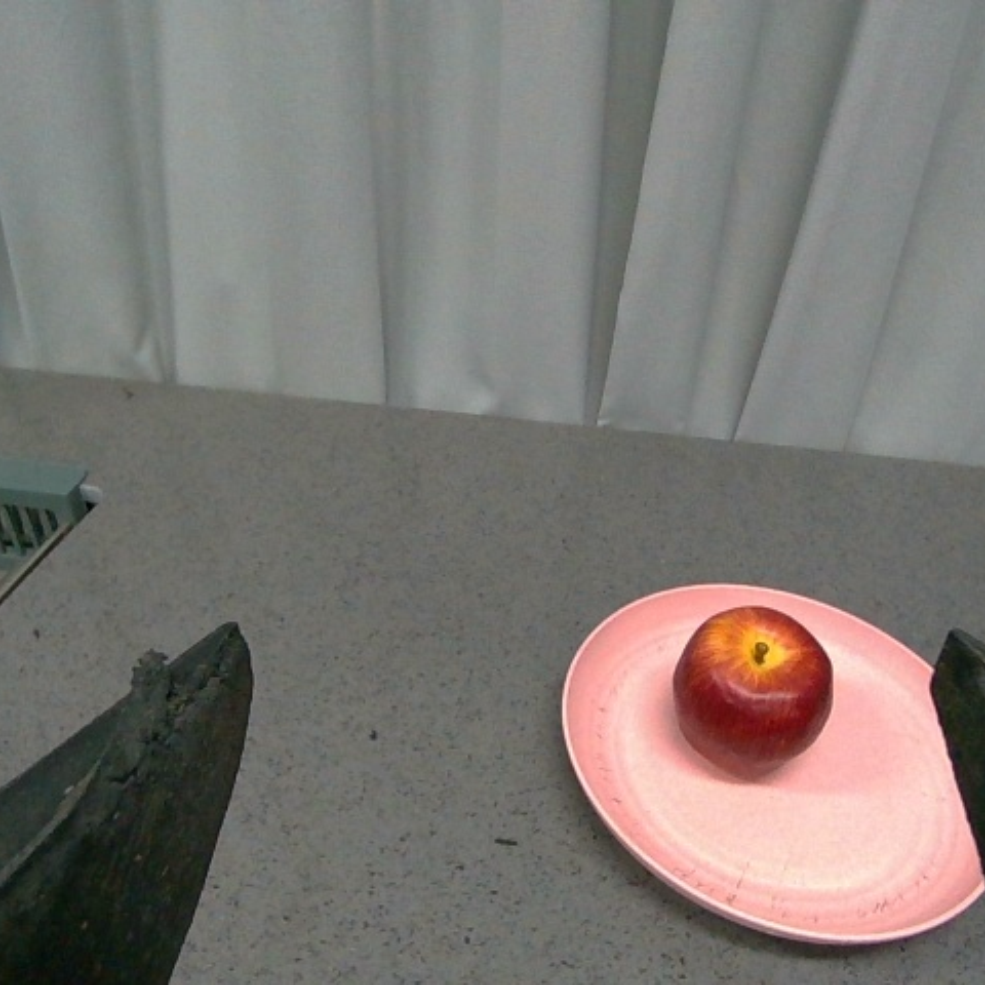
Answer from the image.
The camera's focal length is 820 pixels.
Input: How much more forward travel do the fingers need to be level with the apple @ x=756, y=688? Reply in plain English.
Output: 0.218 meters from the fingertips.
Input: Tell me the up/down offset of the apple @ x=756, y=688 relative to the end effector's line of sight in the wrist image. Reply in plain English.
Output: Jog 0.207 meters down.
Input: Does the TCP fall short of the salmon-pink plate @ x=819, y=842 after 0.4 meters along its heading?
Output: no
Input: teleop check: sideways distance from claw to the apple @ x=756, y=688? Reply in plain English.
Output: 0.109 meters right or so.
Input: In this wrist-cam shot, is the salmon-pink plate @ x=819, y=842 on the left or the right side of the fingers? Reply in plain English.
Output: That's right.
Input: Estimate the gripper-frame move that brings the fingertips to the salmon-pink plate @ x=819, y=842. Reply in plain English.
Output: Go 0.142 meters right, 0.276 meters down and 0.183 meters forward.
